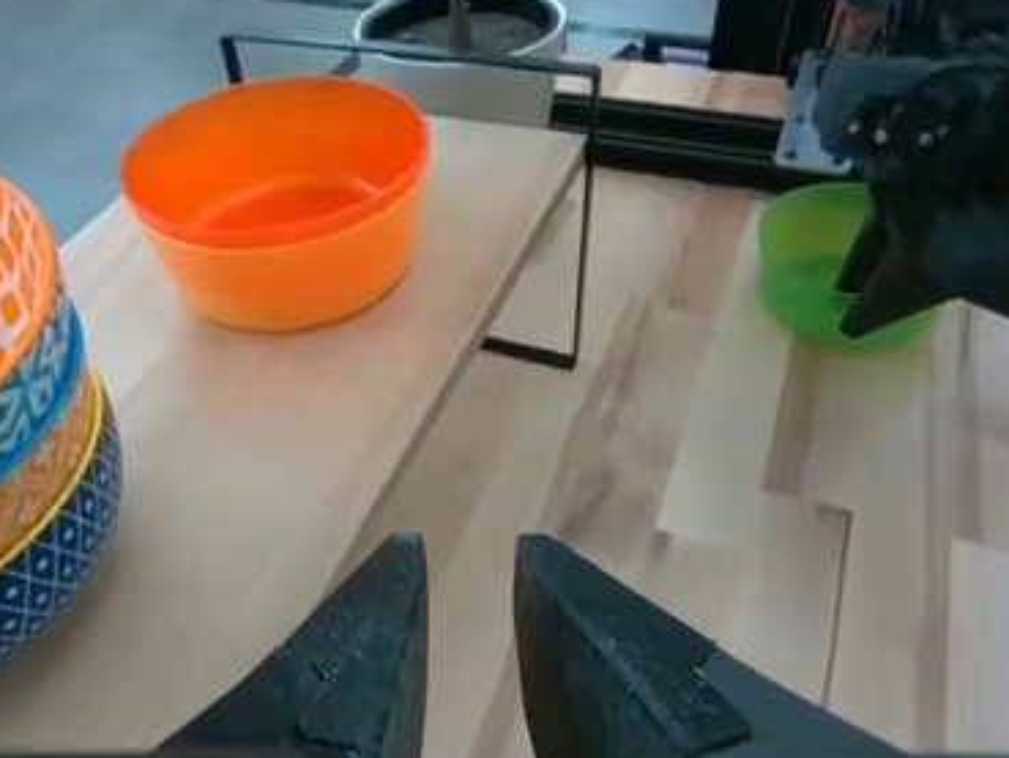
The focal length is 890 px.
The red-orange bowl less wide than 0.06 m? (Y/N)
=> N
